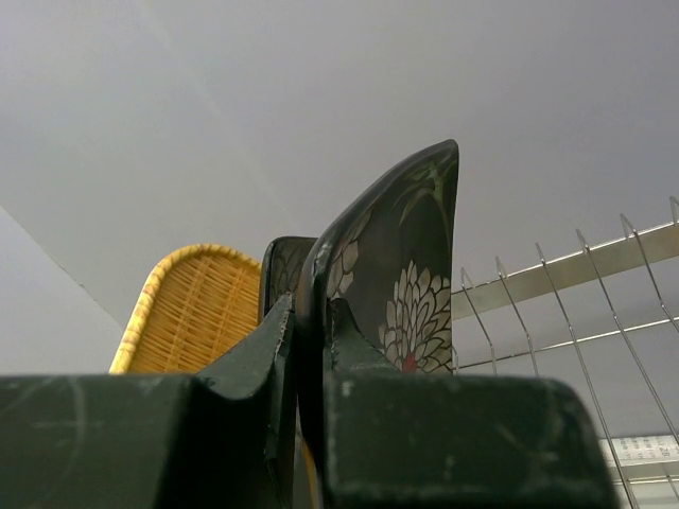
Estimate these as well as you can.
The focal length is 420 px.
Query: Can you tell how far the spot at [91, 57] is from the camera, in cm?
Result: 43.0
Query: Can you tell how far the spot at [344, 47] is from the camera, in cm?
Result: 36.0
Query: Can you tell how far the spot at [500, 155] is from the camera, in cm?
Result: 37.4
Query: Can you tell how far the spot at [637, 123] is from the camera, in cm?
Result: 33.0
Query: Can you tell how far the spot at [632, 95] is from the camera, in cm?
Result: 32.0
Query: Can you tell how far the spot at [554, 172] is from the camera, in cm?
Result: 36.8
